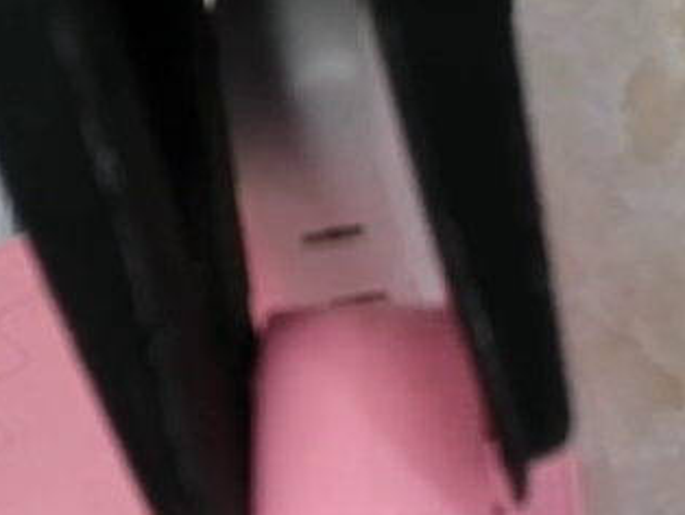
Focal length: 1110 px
From where this photo was taken, how far away is the surface at (153, 439)? Use millimetres. Answer in JSON. Answer: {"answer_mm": 68}
Estimate depth: the surface at (210, 380). Use millimetres. Answer in JSON. Answer: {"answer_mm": 70}
I want to know how far the surface at (620, 234) is from the camera. Use millimetres. Answer in JSON. Answer: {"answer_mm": 201}
Which of the surface at (210, 509) and the surface at (581, 487) is at the greater distance from the camera? Answer in JSON. Answer: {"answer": "surface at (581, 487)"}
What depth does the camera see the surface at (500, 64) at? Use millimetres. Answer in JSON. Answer: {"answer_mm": 61}
Could you estimate how far the surface at (35, 334) is from the camera? Use millimetres. Answer in JSON. Answer: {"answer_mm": 151}
